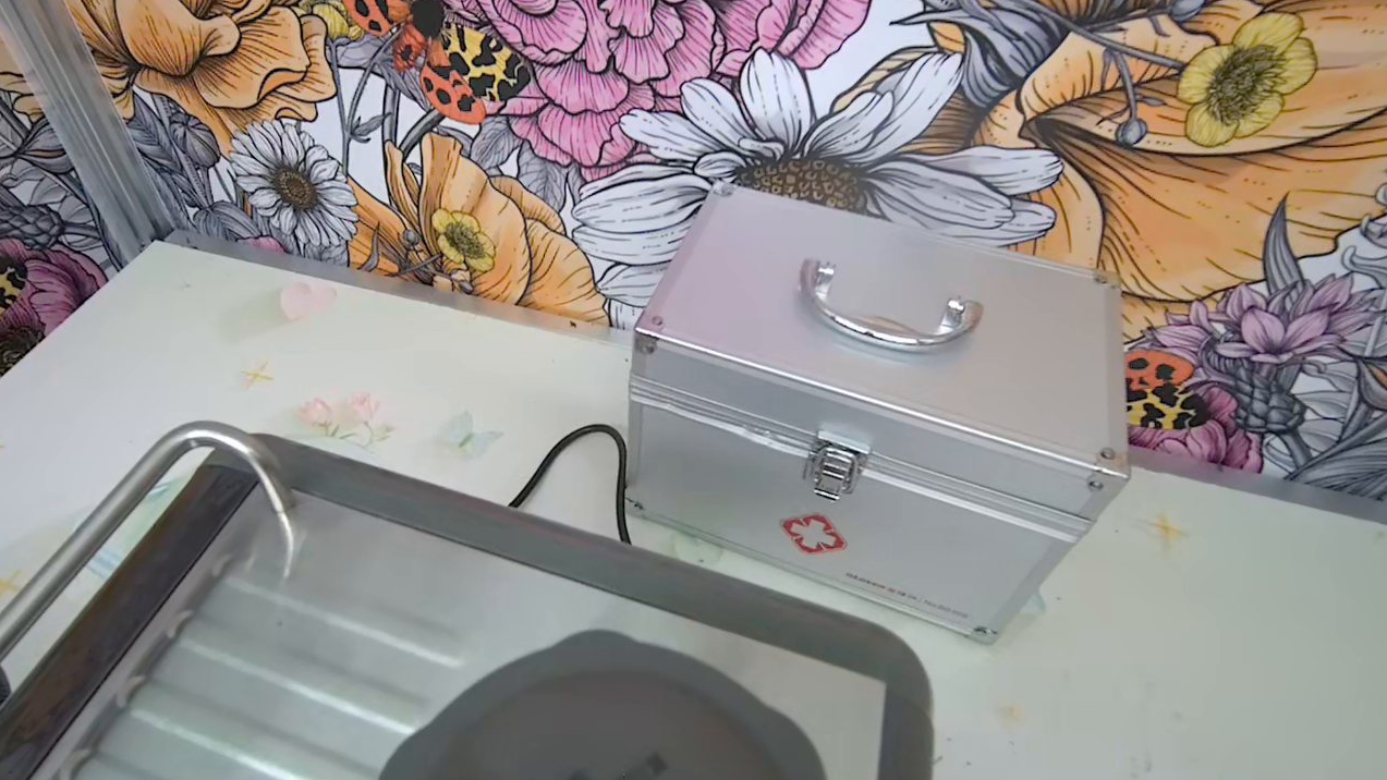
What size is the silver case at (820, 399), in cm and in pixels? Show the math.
True size: about 25.5 cm
Endpoints: (634, 351), (1125, 479)
Size in the image = sqrt((1125 - 634)^2 + (479 - 351)^2) = 507 px
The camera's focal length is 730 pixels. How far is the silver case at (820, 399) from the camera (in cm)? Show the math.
Depth = focal length * true size / size in the image = 730 * 25.5 / 507 = 36.7 cm
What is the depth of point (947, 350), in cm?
40.6
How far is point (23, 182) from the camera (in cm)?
62.8
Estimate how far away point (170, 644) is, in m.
0.177
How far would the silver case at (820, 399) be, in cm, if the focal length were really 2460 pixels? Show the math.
Depth = focal length * true size / size in the image = 2460 * 25.5 / 507 = 123.7 cm
